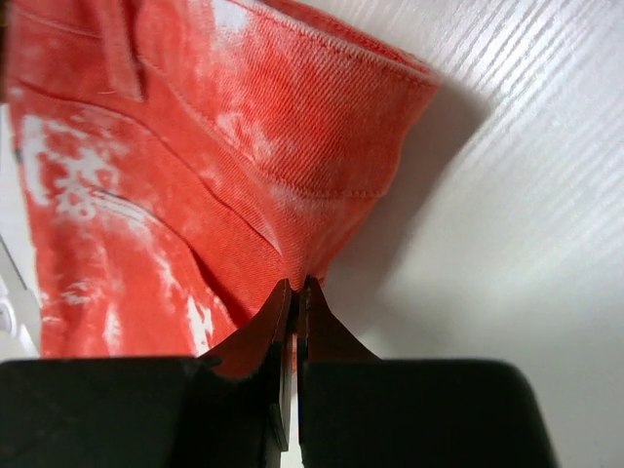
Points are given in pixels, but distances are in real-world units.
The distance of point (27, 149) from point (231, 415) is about 7.5 inches.
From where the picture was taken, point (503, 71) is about 4.7 inches away.
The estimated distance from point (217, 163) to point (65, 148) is 3.4 inches.
